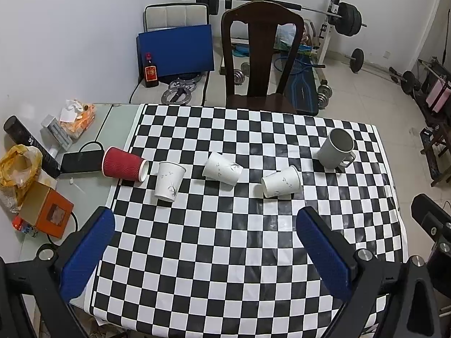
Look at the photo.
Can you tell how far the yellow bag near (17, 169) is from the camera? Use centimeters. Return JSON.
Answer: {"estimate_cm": 41.6}
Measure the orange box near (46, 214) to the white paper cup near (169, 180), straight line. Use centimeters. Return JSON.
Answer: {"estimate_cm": 34.6}
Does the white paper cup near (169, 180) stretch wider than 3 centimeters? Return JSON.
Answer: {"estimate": true}
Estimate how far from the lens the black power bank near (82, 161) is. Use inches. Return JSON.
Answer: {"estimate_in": 24.3}
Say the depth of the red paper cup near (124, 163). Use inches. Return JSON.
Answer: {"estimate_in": 21.8}
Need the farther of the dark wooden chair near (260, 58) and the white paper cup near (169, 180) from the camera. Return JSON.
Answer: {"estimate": "dark wooden chair"}
